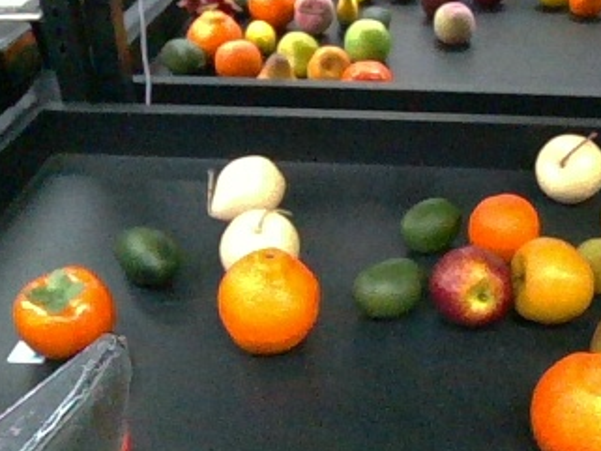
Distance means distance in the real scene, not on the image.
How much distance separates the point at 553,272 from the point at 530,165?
12.18 inches

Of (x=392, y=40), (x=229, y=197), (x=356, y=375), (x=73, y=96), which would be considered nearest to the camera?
(x=356, y=375)

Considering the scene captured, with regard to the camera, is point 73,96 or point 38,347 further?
point 73,96

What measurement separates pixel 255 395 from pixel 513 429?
22.9cm

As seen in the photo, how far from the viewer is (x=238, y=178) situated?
885 millimetres

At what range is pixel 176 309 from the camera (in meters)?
0.788

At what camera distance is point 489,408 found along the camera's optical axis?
2.122 ft

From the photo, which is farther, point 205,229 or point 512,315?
point 205,229

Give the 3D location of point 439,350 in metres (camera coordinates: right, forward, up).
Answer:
(0.133, 0.711, -0.120)

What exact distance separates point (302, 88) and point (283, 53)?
0.638 feet

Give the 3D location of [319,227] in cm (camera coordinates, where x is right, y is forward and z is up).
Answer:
(2.4, 89.8, -0.2)

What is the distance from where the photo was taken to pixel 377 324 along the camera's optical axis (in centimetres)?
74.8

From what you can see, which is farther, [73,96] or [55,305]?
[73,96]

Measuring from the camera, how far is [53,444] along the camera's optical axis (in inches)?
3.27

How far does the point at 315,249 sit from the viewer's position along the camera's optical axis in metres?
0.862

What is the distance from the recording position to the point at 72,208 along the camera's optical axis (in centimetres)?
96.9

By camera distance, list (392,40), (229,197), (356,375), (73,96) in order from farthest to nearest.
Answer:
1. (392,40)
2. (73,96)
3. (229,197)
4. (356,375)

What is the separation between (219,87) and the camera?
3.671ft

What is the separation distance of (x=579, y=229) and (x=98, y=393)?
852 mm

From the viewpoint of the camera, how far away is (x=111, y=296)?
0.814 metres

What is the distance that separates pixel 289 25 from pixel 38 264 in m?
0.809

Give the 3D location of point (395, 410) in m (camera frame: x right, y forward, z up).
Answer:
(0.084, 0.654, -0.162)

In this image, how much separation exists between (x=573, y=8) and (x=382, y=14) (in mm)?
406
